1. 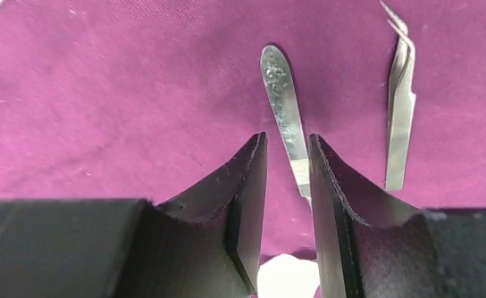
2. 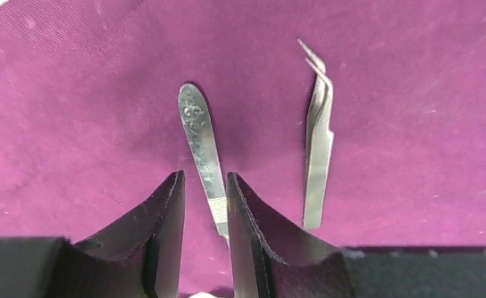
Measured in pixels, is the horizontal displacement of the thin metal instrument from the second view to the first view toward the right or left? right
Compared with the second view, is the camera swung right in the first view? no
